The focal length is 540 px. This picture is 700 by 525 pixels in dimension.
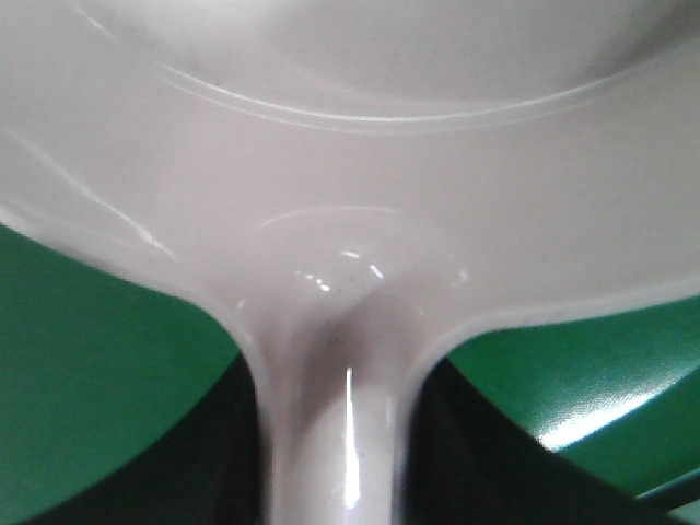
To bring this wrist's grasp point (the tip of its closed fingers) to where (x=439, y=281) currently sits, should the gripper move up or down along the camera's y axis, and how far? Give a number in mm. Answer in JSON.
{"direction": "up", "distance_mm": 22}

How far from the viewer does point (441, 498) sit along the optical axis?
0.064 m

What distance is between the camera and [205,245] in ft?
0.359

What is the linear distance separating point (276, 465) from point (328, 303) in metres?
0.036

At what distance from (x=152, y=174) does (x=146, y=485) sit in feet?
0.205

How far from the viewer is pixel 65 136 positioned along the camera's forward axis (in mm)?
103

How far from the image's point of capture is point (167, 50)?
111mm

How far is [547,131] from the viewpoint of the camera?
4.32 inches

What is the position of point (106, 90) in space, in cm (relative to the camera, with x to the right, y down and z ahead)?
(-4.5, -2.9, 10.8)

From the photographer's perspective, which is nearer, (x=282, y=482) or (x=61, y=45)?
(x=282, y=482)

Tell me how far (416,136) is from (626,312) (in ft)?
0.289

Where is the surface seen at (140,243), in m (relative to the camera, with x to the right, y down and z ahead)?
(-0.043, 0.001, 0.118)

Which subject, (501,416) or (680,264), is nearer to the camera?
(501,416)

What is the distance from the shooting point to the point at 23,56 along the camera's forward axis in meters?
0.103

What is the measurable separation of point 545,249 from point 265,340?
0.186ft

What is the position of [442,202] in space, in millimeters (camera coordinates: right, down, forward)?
(22, -8, 112)

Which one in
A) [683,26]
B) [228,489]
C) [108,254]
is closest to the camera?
[228,489]

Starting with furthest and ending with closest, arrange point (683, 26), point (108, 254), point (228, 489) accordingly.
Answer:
1. point (108, 254)
2. point (683, 26)
3. point (228, 489)

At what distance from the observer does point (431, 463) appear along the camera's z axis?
2.88 inches

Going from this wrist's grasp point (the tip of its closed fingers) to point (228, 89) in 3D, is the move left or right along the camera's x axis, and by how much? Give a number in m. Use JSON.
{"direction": "left", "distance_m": 0.023}

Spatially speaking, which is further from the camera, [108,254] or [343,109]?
[108,254]

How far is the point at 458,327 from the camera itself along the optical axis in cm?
9.9

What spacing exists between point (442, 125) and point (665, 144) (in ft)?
0.136

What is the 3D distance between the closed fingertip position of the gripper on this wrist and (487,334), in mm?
68

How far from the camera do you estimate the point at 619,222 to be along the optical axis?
0.102 metres

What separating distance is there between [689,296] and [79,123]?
158 mm

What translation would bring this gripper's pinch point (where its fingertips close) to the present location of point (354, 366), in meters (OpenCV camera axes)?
(0.003, -0.006, -0.017)
